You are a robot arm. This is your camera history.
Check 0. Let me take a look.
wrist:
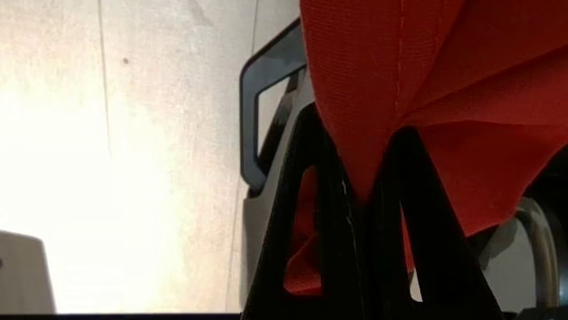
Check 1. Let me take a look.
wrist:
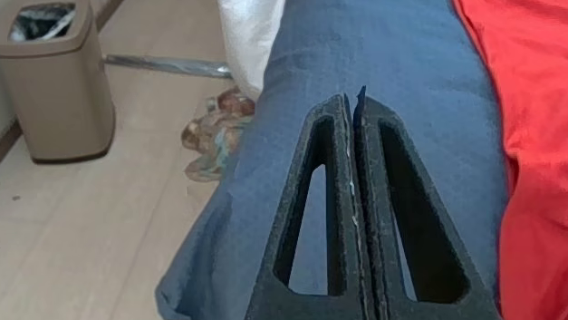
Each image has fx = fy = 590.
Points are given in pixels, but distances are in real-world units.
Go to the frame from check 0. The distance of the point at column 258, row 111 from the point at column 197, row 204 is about 0.447 m.
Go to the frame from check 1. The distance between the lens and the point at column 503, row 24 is 0.522 m.
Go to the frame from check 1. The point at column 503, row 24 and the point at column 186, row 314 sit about 0.380 m from each other.
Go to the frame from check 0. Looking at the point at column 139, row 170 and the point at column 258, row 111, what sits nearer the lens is the point at column 258, row 111.
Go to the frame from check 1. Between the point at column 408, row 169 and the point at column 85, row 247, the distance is 1.182 m.
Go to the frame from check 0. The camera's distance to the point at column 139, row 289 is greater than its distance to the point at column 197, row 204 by 0.185 m.
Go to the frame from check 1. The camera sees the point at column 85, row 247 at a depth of 1.199 m.
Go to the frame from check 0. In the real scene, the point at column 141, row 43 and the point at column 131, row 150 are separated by 0.205 m, point to point.
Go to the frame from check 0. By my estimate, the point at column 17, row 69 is 0.872 m from the camera.
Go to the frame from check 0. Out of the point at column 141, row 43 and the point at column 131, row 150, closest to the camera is the point at column 141, row 43.
